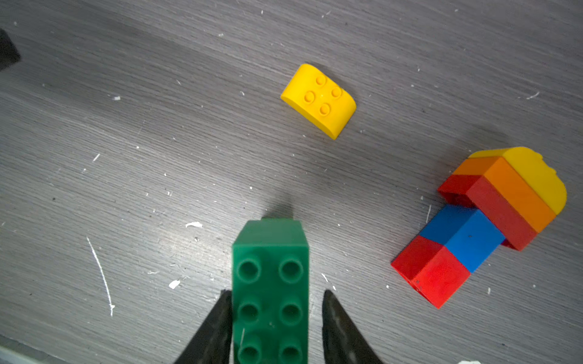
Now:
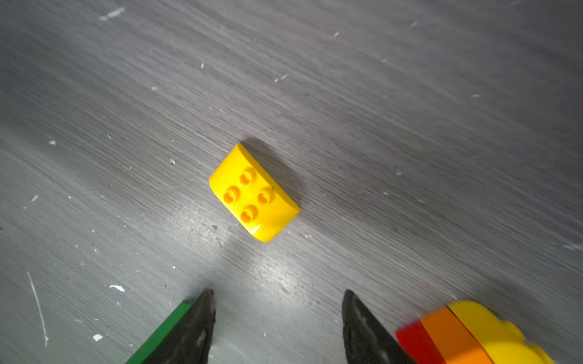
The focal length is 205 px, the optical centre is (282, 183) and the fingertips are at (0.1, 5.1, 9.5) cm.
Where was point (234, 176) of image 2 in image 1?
[309, 81]
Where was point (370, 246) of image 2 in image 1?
[408, 127]
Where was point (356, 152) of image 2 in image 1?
[388, 59]
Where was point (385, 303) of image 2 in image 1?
[426, 169]
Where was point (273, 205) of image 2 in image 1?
[343, 98]
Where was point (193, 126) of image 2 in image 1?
[258, 60]
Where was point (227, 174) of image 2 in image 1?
[302, 82]
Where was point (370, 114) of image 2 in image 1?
[393, 31]
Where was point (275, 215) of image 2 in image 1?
[345, 106]
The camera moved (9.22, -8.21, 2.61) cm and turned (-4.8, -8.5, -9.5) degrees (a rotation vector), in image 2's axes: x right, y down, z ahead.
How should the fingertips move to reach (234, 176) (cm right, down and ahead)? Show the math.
Match in image 1: (309, 81)
Lens distortion: small
Without the rotation = (309, 81) rotated by (4.8, 8.5, 9.5) degrees = (362, 63)
Disparity in x = 362 - 234 = 128 px
Pixels from centre = 362 - 282 = 80 px
Depth = (focal length * move right - pixels from centre * move ahead) / disparity = (205 * 9.22 - 80 * 2.61) / 128 = (1890.1 - 208.8) / 128 = 1681.3 / 128 = 13.1 cm
Right of the camera = (x - centre x) * depth / focal length = (234 - 282) * 13.1 / 205 = -3.1 cm
Down from the camera = (y - centre y) * depth / focal length = (176 - 183) * 13.1 / 205 = -0.4 cm
Offset = (right, down, depth) - fingertips = (-3.1, -0.4, 13.1) - (0.1, 5.1, 9.5) = (-3.2, -5.5, 3.6) cm
Would closing now pinch that exact spot? no
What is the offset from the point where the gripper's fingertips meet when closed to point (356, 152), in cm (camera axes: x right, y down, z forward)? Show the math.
Match in image 1: (388, 59)
Lens distortion: small
Without the rotation = (388, 59) rotated by (4.8, 8.5, 9.5) degrees = (463, 45)
Disparity in x = 463 - 356 = 107 px
Pixels from centre = 463 - 282 = 181 px
Depth = (focal length * move right - pixels from centre * move ahead) / disparity = (205 * 9.22 - 181 * 2.61) / 107 = (1890.1 - 472.41) / 107 = 1417.69 / 107 = 13.2 cm
Right of the camera = (x - centre x) * depth / focal length = (356 - 282) * 13.2 / 205 = 4.8 cm
Down from the camera = (y - centre y) * depth / focal length = (152 - 183) * 13.2 / 205 = -2.0 cm
Offset = (right, down, depth) - fingertips = (4.8, -2.0, 13.2) - (0.1, 5.1, 9.5) = (4.7, -7.1, 3.7) cm
Would closing now pinch that exact spot? no
